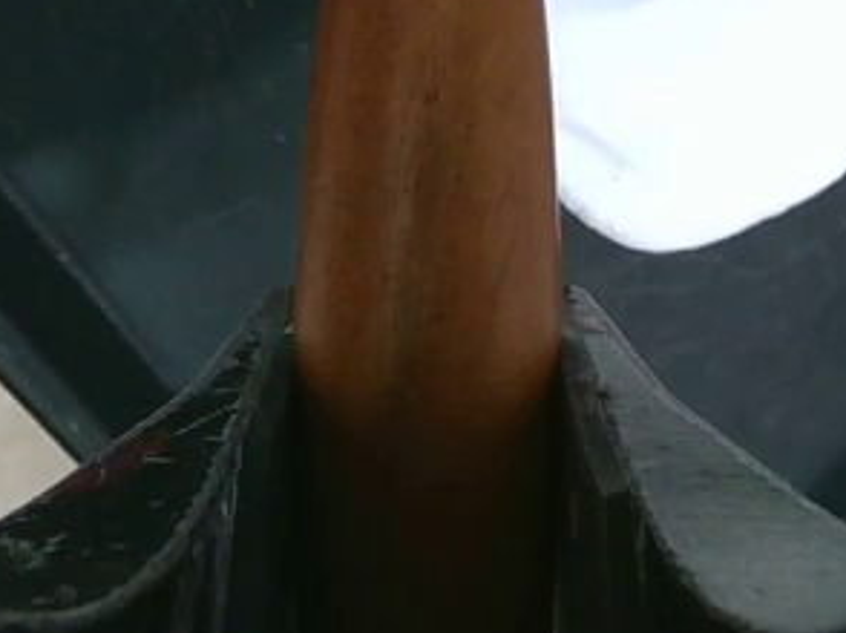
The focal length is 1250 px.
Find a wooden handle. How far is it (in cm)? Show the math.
Location: (430, 237)
Endpoints: (297, 352), (559, 352)
Apparent span = 559 - 297 = 262 px
True span ≈ 2.4 cm
Depth = focal length · true span / apparent span = 1250 · 2.4 / 262 = 11.5 cm
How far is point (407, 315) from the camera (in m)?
0.11
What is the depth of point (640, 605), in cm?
6.7
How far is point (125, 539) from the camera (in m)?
0.07
